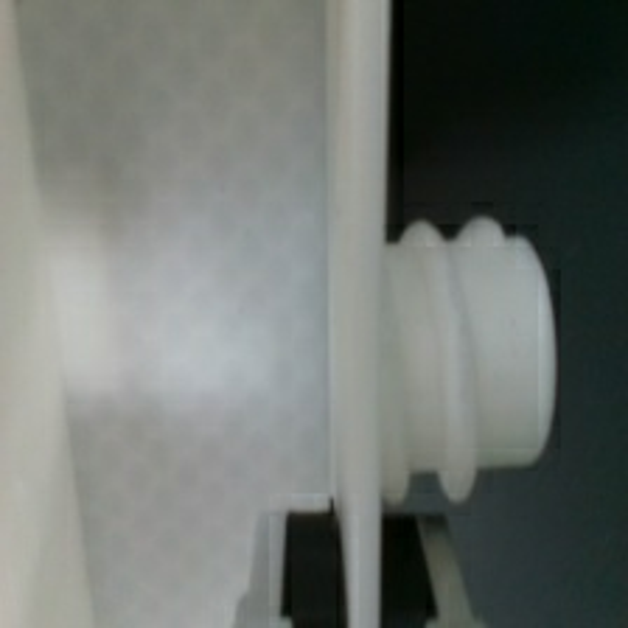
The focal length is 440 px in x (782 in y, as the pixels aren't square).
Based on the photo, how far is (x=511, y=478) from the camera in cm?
12.6

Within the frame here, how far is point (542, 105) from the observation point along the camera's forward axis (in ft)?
0.352

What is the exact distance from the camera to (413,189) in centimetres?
11.0

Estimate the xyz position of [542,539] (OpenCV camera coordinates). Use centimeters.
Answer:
(6.6, 3.8, 13.0)

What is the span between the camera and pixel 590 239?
114mm

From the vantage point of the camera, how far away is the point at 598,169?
11.1 centimetres

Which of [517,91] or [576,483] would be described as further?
[576,483]

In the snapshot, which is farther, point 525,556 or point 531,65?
point 525,556

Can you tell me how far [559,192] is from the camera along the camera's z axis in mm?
111

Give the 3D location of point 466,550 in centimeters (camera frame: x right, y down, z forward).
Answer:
(4.3, 3.9, 12.9)

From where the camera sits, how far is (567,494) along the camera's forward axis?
12.8 cm

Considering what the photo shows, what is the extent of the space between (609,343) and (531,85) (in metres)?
0.047

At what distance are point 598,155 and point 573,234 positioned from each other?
1.2cm

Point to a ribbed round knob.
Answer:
[478,365]

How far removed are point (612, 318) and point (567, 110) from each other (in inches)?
1.39

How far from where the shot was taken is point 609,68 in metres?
0.106
